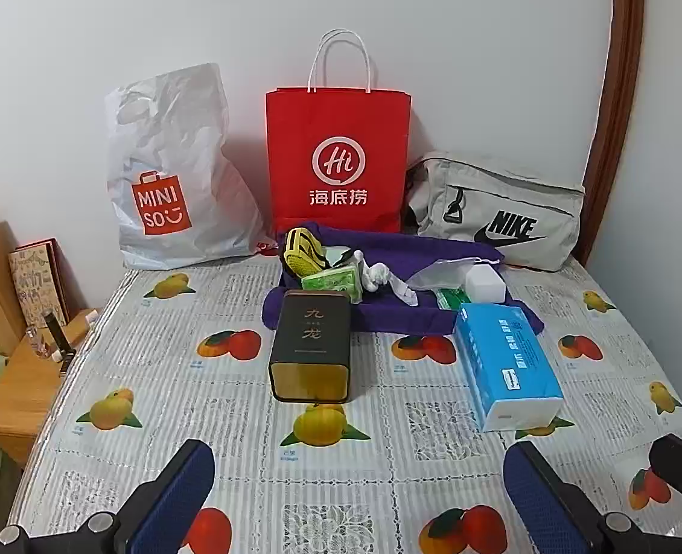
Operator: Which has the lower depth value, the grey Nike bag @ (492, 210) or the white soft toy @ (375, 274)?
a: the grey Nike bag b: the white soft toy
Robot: b: the white soft toy
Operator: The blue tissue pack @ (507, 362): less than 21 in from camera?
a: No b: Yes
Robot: b: Yes
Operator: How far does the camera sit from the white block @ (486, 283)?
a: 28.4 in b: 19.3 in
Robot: b: 19.3 in
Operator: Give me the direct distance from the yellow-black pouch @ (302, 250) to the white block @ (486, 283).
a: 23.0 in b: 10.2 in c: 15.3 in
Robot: b: 10.2 in
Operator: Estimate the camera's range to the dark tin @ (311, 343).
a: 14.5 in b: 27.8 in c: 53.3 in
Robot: a: 14.5 in
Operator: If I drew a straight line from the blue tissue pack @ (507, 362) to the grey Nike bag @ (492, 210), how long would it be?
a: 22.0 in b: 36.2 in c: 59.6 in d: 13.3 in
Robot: d: 13.3 in
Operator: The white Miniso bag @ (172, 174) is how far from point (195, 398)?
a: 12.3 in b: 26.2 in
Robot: a: 12.3 in
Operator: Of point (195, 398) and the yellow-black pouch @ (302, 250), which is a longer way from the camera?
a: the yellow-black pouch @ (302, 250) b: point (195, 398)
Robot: a: the yellow-black pouch @ (302, 250)
